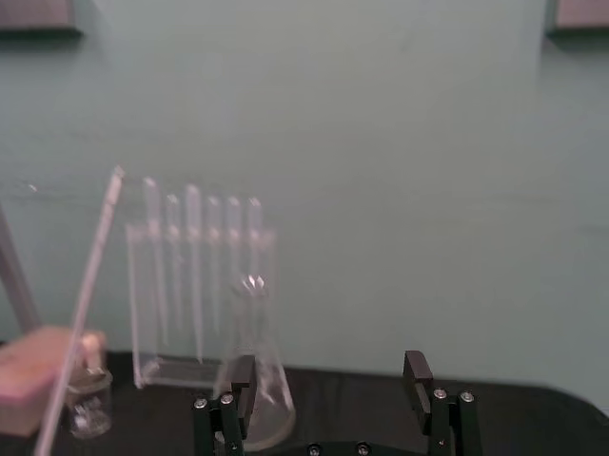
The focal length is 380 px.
Prompt: Depth to pixel column 235, row 19, please. (Unit: inches) A rough figure will do. Format: JSON
Response: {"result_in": 26}

Prompt: Is it more than 40 inches from the camera to pixel column 477, row 122? Format: JSON
Response: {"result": false}

Prompt: Pixel column 473, row 25 or pixel column 29, row 249: which one is nearer the camera? Format: JSON
Response: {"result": "pixel column 473, row 25"}

Prompt: What's the camera depth reading for pixel column 32, row 41, in inches? A rough figure will do. Format: JSON
Response: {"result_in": 28}

Prompt: Compute the depth of pixel column 230, row 249 in camera coordinates. (Unit: inches) A rough figure will do. Format: JSON
Response: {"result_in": 17}

Prompt: Looking at this photo, what's the depth of pixel column 236, row 204, in inches? A rough figure will do. Format: JSON
Response: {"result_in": 16}

